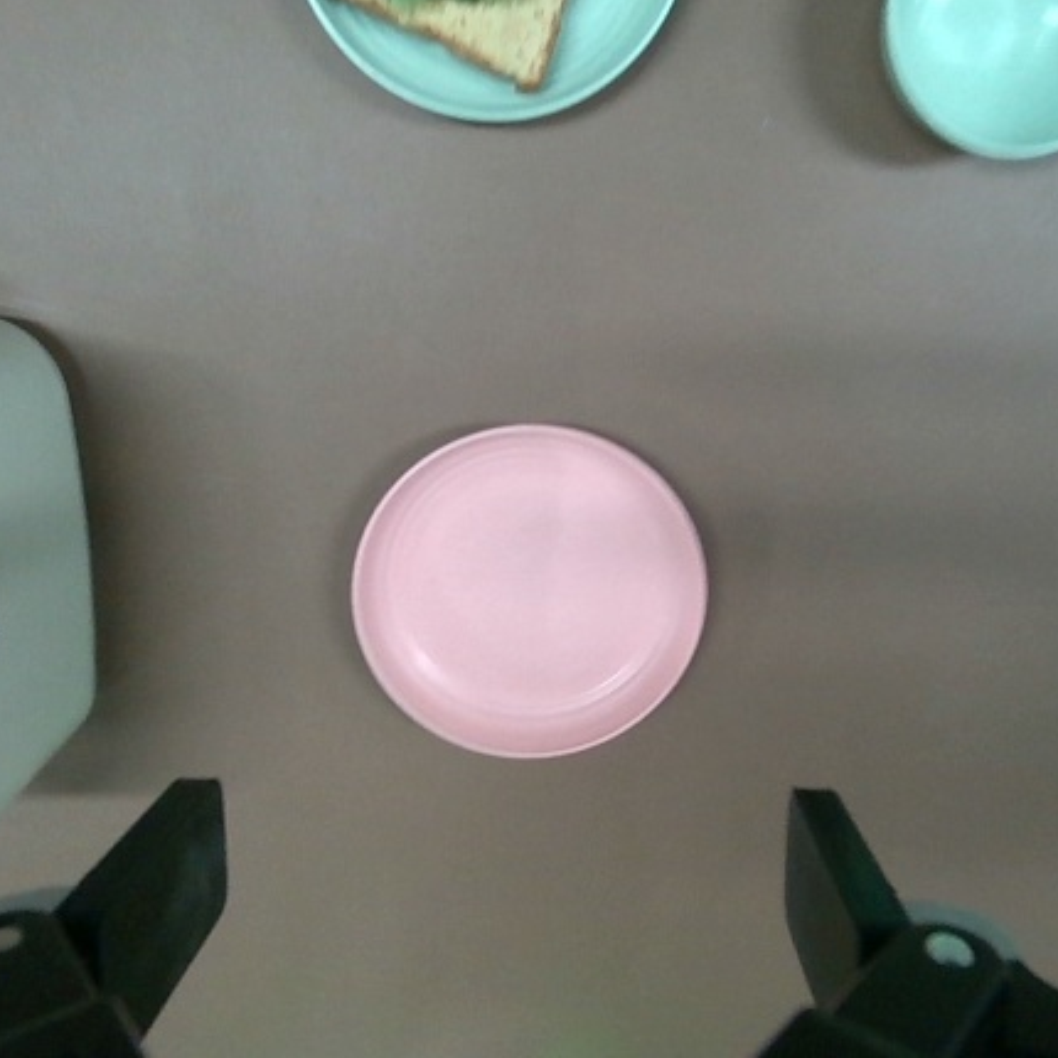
The range from the camera to the pink plate is 55.9 centimetres.
Width-wise, the pink plate comes in at 20.2 centimetres.
